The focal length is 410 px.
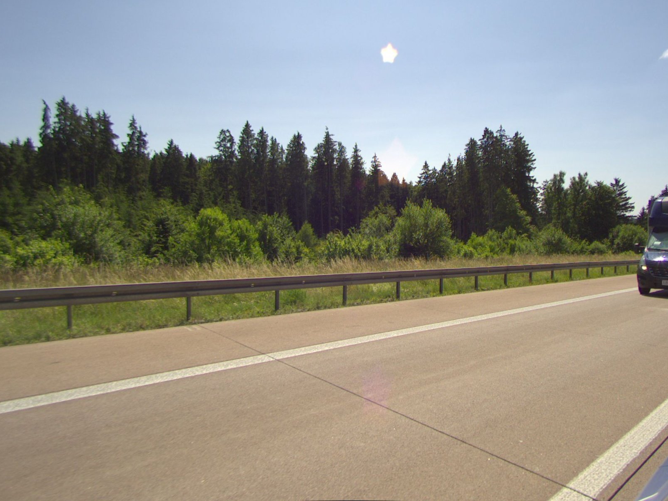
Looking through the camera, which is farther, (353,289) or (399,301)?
(353,289)

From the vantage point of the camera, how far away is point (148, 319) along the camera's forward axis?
814 cm

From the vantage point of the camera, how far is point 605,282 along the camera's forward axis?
17046 mm

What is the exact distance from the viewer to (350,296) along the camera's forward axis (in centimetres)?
1196

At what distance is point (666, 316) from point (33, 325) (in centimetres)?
1254

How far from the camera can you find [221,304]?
383 inches

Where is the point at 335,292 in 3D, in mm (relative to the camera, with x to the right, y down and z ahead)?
(74, 1228, 12762)

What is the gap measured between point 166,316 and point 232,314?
1.29 metres

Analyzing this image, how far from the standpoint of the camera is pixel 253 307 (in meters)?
9.54

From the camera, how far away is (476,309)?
955 cm

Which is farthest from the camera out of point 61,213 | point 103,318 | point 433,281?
point 61,213

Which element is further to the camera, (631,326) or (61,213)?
(61,213)

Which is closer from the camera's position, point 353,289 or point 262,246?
point 353,289

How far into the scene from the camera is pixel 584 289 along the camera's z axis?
1414cm

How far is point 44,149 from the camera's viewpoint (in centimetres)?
8098

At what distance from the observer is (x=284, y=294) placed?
34.6ft

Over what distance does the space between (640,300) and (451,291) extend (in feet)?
17.1

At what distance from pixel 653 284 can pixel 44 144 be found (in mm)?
96439

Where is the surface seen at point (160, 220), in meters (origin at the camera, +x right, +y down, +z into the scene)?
(-13.03, -2.19, 31.97)

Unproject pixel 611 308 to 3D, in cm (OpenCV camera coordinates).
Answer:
(669, 135, 970)

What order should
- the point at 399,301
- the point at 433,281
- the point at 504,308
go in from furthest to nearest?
the point at 433,281, the point at 399,301, the point at 504,308

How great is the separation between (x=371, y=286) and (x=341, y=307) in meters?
3.66

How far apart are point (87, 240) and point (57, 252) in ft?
7.95
